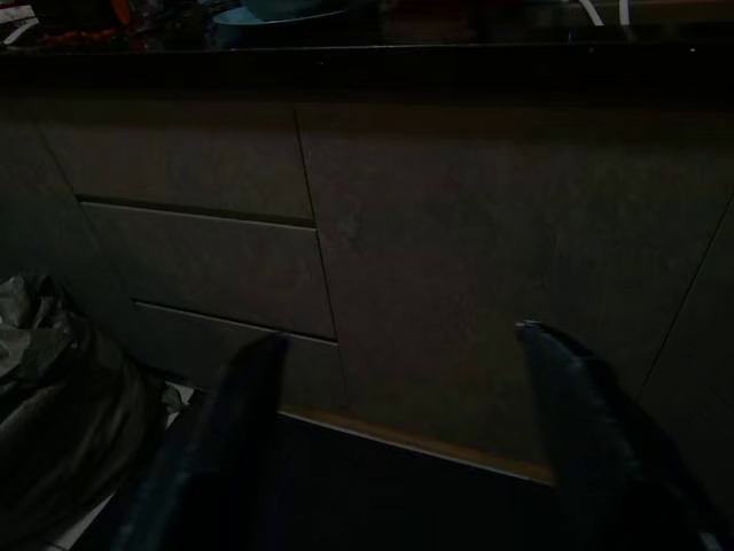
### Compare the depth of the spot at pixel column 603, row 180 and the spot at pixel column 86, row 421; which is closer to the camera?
the spot at pixel column 603, row 180

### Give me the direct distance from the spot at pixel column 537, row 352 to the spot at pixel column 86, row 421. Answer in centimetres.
100.4 centimetres

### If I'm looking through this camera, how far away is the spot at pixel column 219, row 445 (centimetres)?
7.0 centimetres

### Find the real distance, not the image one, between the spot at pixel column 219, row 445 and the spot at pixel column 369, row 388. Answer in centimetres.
78.8 centimetres

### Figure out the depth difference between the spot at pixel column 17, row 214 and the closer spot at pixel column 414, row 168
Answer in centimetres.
32.0 centimetres

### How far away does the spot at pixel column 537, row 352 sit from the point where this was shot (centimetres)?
9.8 centimetres

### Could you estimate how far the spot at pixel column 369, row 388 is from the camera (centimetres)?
83.5 centimetres

